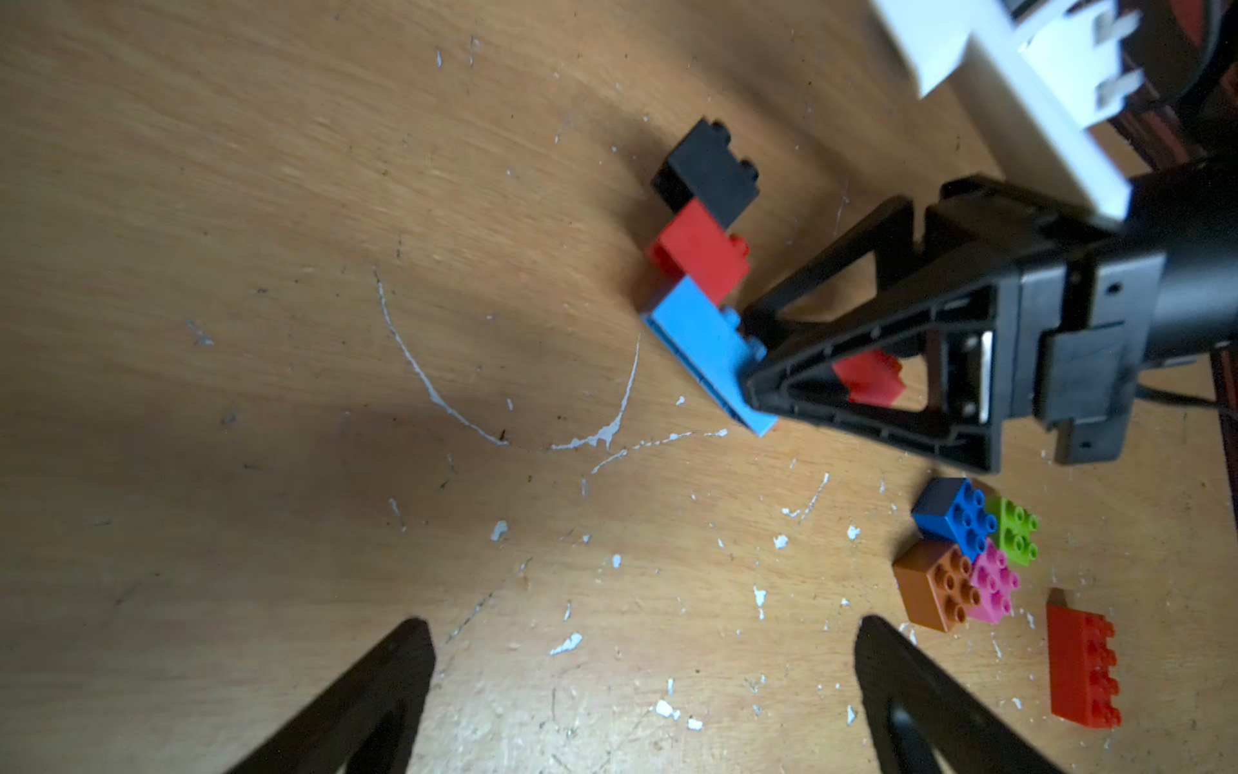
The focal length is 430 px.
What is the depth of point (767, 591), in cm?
19.9
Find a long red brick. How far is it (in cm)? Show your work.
Location: (1082, 669)
Endpoints: (1050, 668), (1115, 664)
Size in the image = √((1115 − 1050)² + (668 − 664)²) = 65 px
Physical size ≈ 4.2 cm
Distance = focal length × physical size ÷ size in the image = 430 × 4.2 ÷ 65 = 27.8 cm
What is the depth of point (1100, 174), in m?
0.127
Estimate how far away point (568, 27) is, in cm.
19.6
